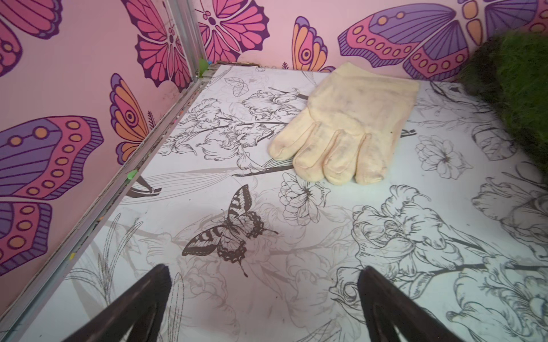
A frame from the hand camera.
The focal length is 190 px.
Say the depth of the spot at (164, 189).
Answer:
0.230 meters
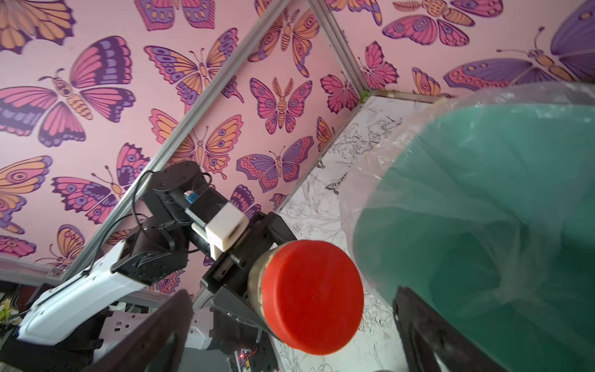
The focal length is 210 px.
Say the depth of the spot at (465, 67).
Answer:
0.471 meters
